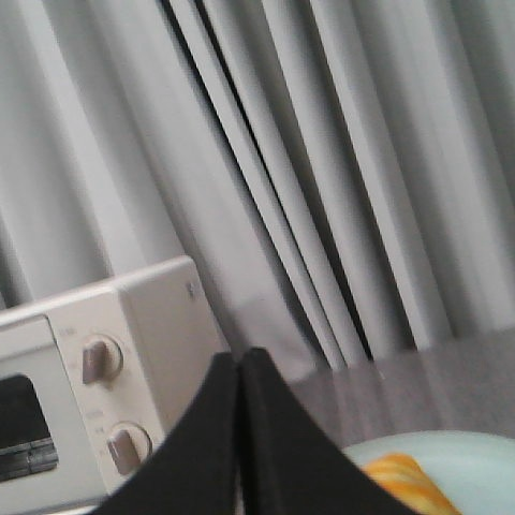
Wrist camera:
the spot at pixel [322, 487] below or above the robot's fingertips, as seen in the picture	below
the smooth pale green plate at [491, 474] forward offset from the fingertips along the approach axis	6.8 inches
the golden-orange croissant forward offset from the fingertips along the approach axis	5.8 inches
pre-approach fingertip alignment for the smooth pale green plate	right by 6.5 inches / down by 7.6 inches
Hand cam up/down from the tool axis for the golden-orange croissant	down
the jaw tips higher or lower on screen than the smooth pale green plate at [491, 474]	higher
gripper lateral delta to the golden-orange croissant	right by 3.7 inches
